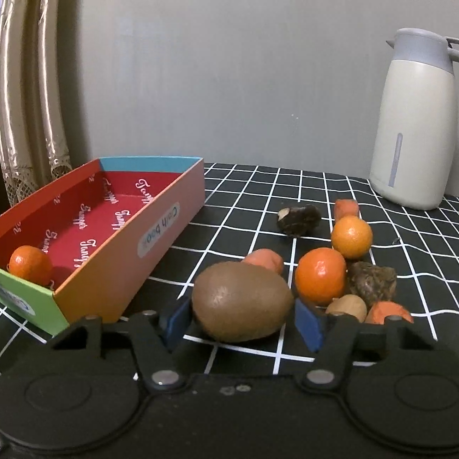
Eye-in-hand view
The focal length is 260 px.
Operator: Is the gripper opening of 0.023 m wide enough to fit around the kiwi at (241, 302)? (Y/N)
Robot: N
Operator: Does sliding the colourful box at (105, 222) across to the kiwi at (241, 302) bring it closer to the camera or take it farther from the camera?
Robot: closer
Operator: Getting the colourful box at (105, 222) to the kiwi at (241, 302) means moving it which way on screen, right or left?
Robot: right
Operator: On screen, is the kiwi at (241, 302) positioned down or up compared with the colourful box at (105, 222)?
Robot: down
